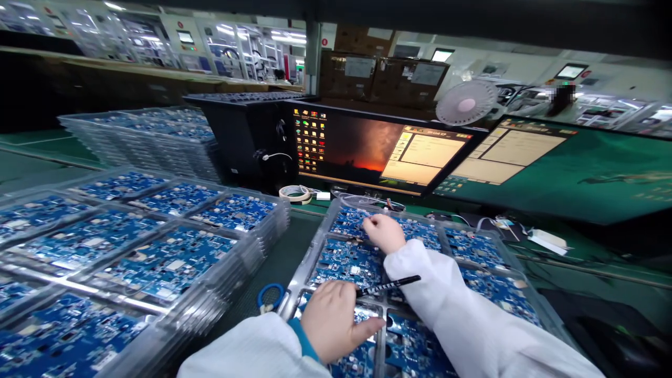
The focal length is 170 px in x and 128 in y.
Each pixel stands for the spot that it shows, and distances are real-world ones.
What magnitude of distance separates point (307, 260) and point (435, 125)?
468mm

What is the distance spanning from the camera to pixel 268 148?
446 millimetres

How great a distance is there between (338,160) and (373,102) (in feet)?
1.56

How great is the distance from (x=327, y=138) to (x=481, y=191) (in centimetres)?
50.4

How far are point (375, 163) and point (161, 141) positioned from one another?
629 millimetres

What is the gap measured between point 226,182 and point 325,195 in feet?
1.13

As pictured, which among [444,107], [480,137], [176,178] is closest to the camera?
[444,107]

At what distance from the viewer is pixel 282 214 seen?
407mm

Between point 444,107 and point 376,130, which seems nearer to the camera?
point 444,107

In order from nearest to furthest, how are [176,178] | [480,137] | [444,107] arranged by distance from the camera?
[444,107]
[480,137]
[176,178]

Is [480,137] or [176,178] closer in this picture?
[480,137]

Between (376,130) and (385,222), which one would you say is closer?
(385,222)

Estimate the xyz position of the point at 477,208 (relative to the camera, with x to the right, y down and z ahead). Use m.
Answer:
(0.495, 0.097, 0.612)

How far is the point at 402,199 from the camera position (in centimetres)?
64.0

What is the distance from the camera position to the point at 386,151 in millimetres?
435

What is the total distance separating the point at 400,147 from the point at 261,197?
39.1 cm

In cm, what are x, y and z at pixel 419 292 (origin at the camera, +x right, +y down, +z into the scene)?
(11.3, 20.1, 24.5)

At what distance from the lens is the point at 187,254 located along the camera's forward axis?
27.3 centimetres

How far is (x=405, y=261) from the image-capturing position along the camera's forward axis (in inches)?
10.38

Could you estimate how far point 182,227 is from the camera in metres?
0.32

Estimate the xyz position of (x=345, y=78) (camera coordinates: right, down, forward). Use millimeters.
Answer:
(9, -586, 667)

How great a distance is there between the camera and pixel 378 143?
0.42 m

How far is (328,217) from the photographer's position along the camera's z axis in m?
0.44
